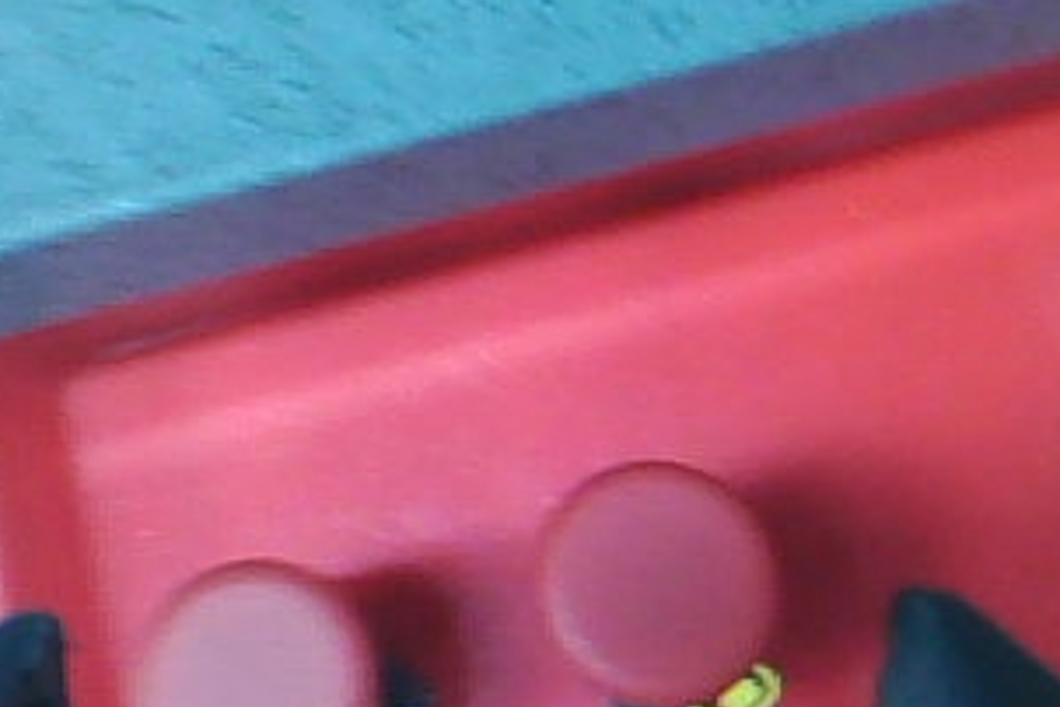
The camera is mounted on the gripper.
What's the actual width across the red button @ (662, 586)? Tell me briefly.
Close to 36 millimetres.
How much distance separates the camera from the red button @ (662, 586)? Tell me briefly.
Maybe 269 millimetres.
